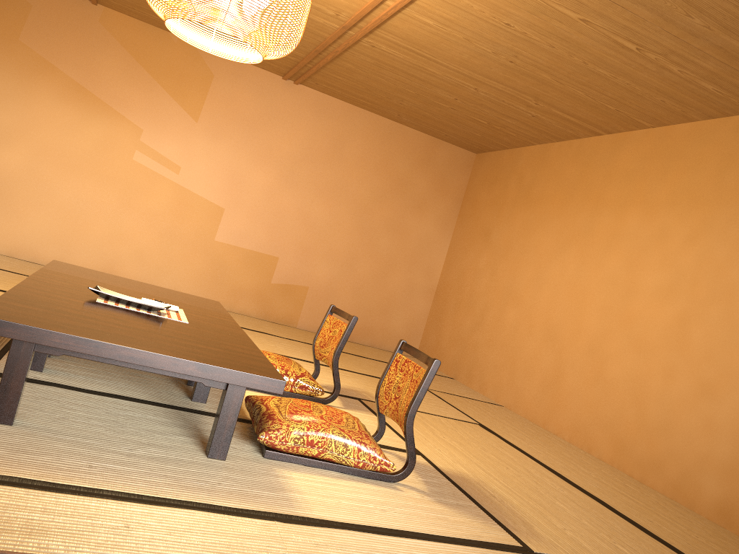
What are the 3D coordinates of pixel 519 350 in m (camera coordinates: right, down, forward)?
(1.35, 0.54, 5.74)

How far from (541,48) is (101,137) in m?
4.19

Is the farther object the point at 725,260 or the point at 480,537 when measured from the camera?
the point at 725,260

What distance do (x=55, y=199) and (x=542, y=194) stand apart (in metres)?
4.61

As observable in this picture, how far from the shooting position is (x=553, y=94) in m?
4.85

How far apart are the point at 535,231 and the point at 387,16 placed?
2.59 m

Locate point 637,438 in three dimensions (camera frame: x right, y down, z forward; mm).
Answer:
(1801, 1002, 4297)

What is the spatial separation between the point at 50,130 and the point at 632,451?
565 cm

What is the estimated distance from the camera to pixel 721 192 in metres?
4.20

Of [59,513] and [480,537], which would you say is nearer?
[59,513]

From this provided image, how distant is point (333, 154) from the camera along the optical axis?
6.91 m

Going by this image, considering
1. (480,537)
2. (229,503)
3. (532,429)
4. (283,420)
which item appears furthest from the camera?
(532,429)

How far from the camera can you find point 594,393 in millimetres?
4768

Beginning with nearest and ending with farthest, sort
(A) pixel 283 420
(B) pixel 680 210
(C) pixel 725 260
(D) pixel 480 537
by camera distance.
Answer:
(D) pixel 480 537 → (A) pixel 283 420 → (C) pixel 725 260 → (B) pixel 680 210

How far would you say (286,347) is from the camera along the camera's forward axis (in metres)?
5.47

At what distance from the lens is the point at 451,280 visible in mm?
7252

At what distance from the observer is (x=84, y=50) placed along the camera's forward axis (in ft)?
19.6

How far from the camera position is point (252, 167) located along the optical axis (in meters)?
6.64

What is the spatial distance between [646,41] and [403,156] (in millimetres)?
3783

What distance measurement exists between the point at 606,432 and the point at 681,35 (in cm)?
264

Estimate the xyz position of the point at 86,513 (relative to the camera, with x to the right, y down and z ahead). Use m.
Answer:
(-0.73, 0.58, 1.66)

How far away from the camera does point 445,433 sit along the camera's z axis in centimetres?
390

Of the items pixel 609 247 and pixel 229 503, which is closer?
pixel 229 503
